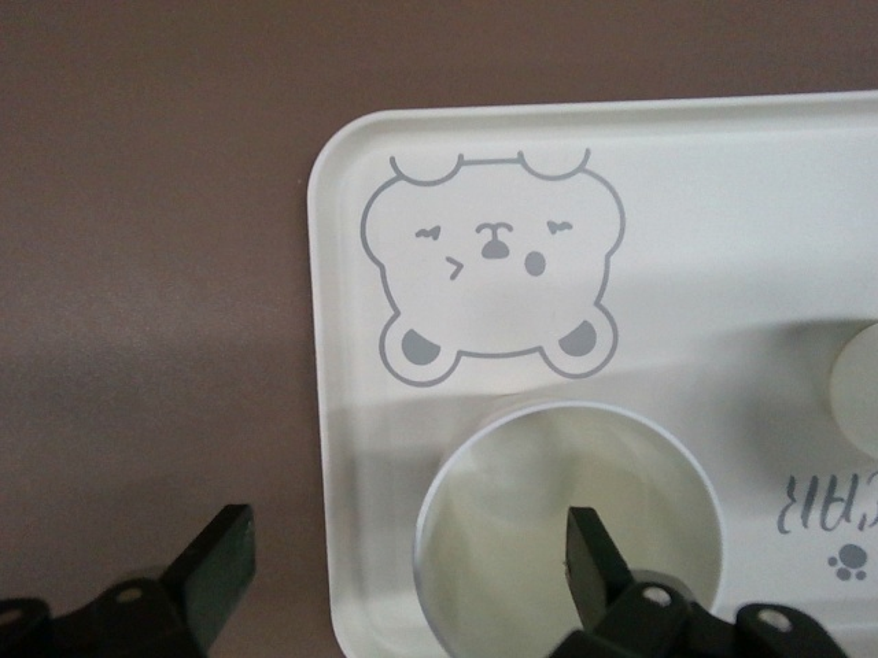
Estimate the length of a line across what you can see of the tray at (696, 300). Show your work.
True size ≈ 20.3 cm
Edges: (319, 375), (828, 374)
Apparent size = √((828 − 319)² + (375 − 374)²) = 509 px
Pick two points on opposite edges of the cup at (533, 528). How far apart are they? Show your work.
True size ≈ 8.8 cm
Edges: (413, 563), (707, 479)
Apparent size = √((707 − 413)² + (563 − 479)²) = 306 px
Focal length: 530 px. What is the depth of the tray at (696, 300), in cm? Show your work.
Depth = focal length × true size ÷ apparent size = 530 × 20.3 ÷ 509 = 21.1 cm
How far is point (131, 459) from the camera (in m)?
0.212
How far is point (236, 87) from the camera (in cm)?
20.9
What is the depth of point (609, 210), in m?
0.209
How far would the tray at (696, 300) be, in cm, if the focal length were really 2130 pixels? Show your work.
Depth = focal length × true size ÷ apparent size = 2130 × 20.3 ÷ 509 = 84.9 cm
